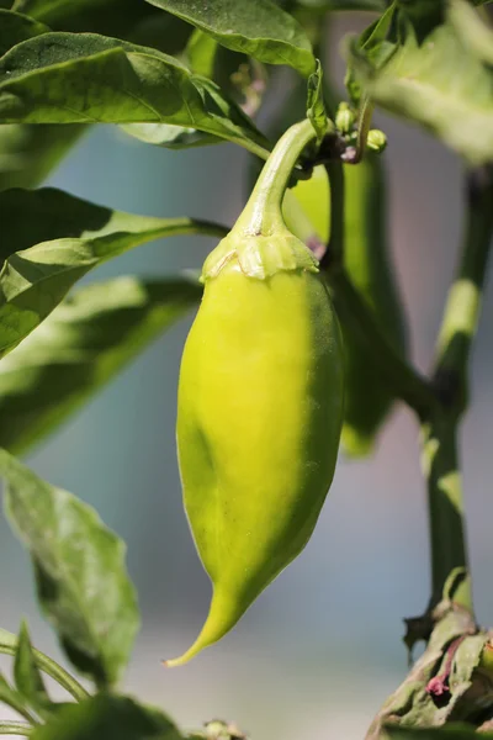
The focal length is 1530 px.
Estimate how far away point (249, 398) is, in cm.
27.8
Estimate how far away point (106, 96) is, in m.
0.290
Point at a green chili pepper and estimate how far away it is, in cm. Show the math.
Location: (259, 402)
Edge pixels: (222, 635), (296, 125)
Size in pixels = sqrt((296 - 222)**2 + (635 - 125)**2) = 515 px
Real size ~ 9.5 cm
Distance = focal length * real size / size in pixels = 1530 * 9.5 / 515 = 28.2 cm
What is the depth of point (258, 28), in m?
0.311
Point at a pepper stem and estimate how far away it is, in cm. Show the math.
Location: (275, 181)
Edge pixels: (250, 233), (307, 119)
Size in pixels = sqrt((307 - 250)**2 + (233 - 119)**2) = 127 px
Real size ~ 2.5 cm
Distance = focal length * real size / size in pixels = 1530 * 2.5 / 127 = 30.1 cm
